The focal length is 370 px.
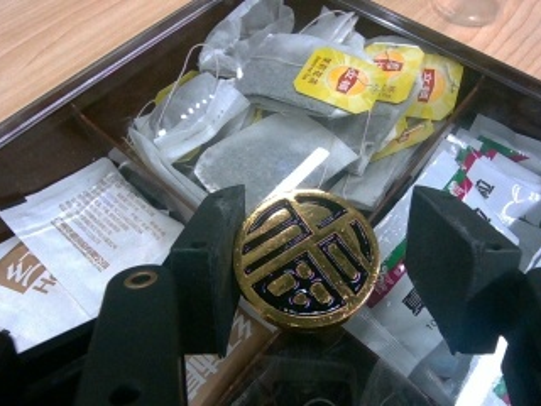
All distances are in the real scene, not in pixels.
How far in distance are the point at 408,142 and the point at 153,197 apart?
0.119m

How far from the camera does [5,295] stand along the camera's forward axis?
0.462 feet

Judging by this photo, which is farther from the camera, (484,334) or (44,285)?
(44,285)

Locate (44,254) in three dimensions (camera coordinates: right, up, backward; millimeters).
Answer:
(-88, -20, -149)

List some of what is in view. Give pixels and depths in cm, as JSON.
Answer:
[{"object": "gold disc", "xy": [305, 257], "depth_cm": 7.2}]

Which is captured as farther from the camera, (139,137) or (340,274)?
(139,137)

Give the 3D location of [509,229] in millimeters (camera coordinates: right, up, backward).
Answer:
(93, -10, -137)

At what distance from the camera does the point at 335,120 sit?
0.515 feet

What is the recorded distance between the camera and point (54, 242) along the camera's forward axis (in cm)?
15.3

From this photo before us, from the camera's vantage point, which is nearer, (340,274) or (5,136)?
(340,274)

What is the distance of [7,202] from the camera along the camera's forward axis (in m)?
0.159

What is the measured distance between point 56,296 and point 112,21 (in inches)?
8.57

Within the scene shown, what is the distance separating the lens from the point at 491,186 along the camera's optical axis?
0.468ft

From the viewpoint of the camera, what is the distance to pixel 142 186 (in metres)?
0.179

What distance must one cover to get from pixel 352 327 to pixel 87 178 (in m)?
0.135

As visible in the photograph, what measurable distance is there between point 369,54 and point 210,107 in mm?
75

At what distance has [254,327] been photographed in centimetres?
13.5

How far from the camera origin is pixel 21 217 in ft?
0.513
